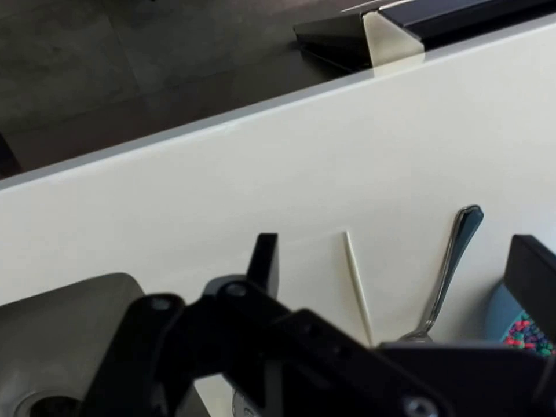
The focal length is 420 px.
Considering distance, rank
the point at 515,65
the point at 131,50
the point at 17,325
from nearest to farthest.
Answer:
the point at 515,65, the point at 17,325, the point at 131,50

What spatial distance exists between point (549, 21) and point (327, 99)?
164 millimetres

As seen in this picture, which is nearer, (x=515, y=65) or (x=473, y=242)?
(x=515, y=65)

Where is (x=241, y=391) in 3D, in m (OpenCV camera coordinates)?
(-0.009, 0.048, 0.112)

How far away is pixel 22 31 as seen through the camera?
3.589ft

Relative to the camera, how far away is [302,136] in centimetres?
30.1

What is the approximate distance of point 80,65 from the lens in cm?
112.5

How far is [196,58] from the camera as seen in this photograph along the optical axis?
1120 millimetres

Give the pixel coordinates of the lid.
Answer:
(242, 405)

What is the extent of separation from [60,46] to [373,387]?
49.37 inches

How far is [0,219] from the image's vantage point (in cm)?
31.9

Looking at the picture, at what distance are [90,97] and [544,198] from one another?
112.3cm

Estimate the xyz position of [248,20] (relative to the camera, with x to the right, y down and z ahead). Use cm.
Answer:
(-7.2, -47.6, 108.8)

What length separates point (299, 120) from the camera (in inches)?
11.67

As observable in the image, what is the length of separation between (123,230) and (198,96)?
2.816ft

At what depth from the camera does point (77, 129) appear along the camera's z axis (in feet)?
3.725

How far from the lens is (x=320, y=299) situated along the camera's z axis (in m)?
0.359

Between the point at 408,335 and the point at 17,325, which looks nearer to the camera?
the point at 408,335
